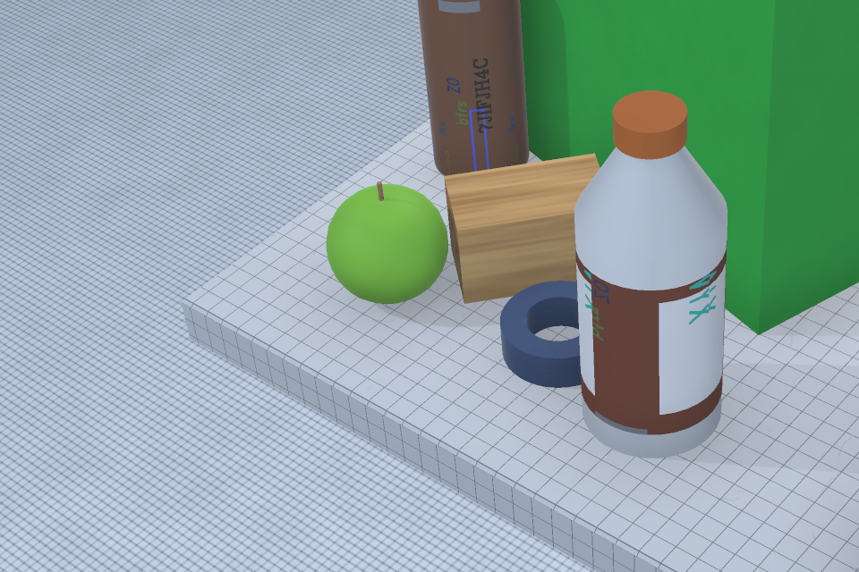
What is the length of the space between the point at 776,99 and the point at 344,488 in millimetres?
1044

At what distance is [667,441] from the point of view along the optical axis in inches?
30.27

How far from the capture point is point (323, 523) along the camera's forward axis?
5.539 ft

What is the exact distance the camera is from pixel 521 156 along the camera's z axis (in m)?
0.938

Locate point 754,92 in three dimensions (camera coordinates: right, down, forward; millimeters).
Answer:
(142, -85, 751)

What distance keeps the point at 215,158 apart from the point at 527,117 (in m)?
1.274

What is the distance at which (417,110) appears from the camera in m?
2.222

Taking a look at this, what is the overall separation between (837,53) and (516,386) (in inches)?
8.45

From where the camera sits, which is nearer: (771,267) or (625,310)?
(625,310)

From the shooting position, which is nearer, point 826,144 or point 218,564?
point 826,144

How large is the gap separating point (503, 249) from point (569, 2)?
129 mm

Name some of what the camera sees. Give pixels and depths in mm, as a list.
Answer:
- bottle [650,286]: 710 mm

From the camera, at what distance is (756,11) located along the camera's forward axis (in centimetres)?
72.5

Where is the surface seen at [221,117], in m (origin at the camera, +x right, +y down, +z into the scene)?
(-0.273, -0.221, 2.249)

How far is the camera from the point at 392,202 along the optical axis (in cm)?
84.5

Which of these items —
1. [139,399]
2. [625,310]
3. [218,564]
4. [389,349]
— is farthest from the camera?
[139,399]

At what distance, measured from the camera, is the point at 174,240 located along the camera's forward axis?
2.056 meters

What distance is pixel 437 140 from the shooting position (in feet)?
3.064
